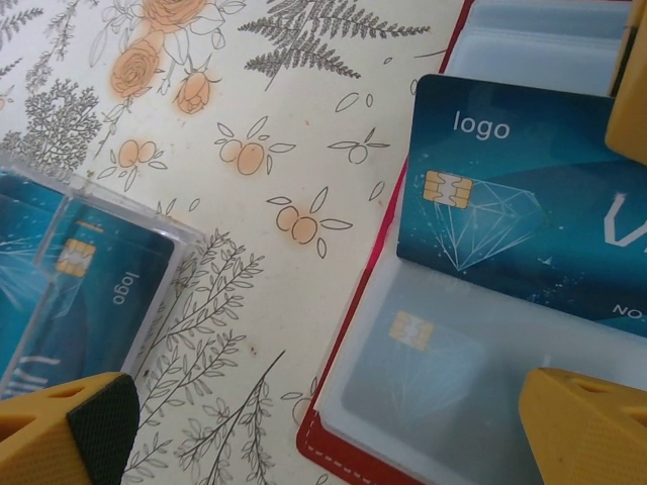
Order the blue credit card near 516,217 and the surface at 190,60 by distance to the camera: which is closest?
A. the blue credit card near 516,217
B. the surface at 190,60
A
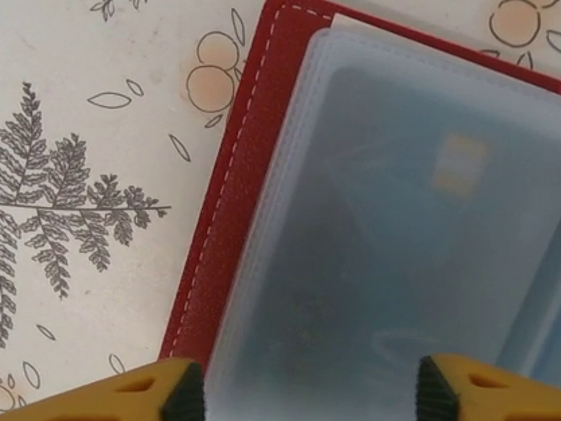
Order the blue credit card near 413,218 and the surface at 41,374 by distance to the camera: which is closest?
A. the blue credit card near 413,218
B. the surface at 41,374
A
